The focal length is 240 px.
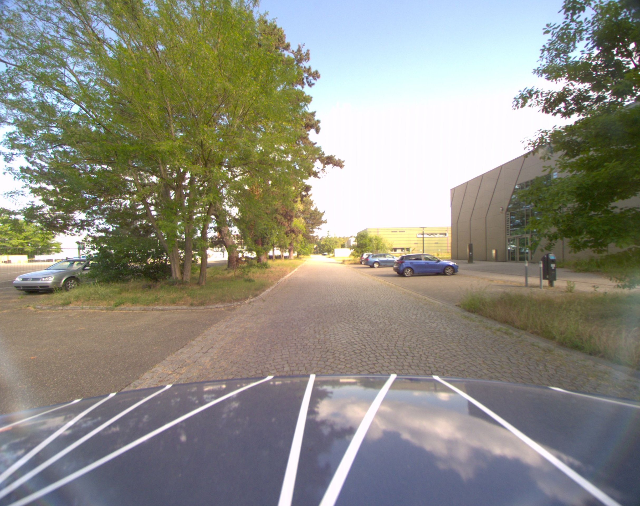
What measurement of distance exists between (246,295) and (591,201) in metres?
9.67

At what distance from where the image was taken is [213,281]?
13507mm

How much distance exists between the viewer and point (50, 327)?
561 cm

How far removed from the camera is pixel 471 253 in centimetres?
2474

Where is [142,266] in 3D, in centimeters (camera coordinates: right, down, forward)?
(-694, 52, 915)

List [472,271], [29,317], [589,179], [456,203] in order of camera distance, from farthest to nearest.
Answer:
[456,203] → [472,271] → [29,317] → [589,179]

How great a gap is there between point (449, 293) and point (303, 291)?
607 centimetres

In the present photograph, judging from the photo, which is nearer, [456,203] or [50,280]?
[50,280]

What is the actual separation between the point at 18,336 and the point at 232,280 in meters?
7.18

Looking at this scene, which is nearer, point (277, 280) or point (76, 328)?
point (76, 328)

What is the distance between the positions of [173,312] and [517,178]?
29.4 meters

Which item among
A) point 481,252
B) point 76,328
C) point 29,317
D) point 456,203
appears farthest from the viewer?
point 456,203

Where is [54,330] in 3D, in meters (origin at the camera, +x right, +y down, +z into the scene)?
(-6.20, 1.81, 5.39)

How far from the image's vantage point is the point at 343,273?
1912 cm

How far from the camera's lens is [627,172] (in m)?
4.12

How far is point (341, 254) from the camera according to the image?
73644 mm

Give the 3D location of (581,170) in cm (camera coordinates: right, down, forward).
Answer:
(523, -165, 496)

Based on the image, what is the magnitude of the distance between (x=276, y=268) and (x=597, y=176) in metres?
18.2

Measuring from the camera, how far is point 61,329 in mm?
5446

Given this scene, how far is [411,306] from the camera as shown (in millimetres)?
7733

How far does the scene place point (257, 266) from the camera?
18.9 metres

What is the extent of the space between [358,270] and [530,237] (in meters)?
19.1
